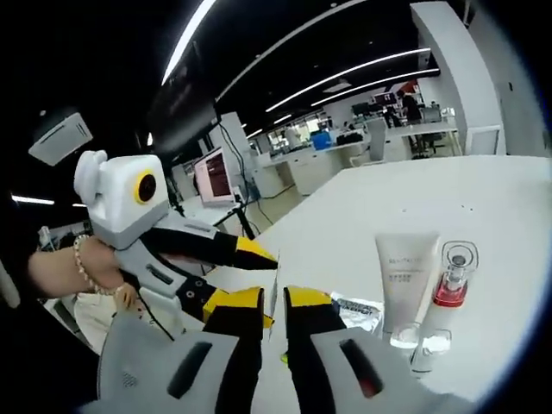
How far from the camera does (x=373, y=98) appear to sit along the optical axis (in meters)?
3.784

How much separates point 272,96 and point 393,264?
552.1cm

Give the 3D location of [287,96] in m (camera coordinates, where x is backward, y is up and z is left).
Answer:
(-4.534, 3.210, -0.405)

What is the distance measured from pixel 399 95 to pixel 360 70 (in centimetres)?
141.8

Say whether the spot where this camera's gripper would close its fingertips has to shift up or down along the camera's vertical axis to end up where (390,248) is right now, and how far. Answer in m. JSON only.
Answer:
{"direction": "up", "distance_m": 0.020}

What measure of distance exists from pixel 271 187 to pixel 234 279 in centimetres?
348.6

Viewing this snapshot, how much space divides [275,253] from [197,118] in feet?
1.726

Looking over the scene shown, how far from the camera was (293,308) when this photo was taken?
8.1 cm

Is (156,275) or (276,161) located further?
(276,161)

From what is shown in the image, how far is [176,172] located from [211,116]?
16.197 feet

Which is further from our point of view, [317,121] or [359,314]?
[317,121]

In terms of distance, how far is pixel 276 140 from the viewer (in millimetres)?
5250

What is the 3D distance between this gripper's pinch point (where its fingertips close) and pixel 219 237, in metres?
0.083

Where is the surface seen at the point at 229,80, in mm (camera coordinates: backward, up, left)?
(-2968, 2578, 885)

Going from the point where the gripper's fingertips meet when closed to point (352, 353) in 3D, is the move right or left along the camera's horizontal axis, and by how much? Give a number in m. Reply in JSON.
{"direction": "right", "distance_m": 0.017}

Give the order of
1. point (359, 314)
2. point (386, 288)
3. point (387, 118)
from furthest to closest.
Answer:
point (387, 118), point (359, 314), point (386, 288)

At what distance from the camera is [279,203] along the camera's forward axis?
3.382 metres

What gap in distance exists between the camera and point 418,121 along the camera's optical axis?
2602mm

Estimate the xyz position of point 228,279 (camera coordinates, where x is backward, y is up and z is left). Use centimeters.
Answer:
(-49.7, -20.9, 13.1)

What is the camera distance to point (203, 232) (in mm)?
171

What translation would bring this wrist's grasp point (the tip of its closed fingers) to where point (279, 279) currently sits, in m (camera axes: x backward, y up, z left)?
(-0.291, -0.119, -0.002)

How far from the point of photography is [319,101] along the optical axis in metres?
4.819

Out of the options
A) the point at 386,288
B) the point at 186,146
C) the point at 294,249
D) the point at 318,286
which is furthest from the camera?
the point at 186,146

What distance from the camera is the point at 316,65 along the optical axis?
318.2cm

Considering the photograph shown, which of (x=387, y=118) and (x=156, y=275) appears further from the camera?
(x=387, y=118)

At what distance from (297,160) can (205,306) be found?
9.834 ft

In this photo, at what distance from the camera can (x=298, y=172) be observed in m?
3.040
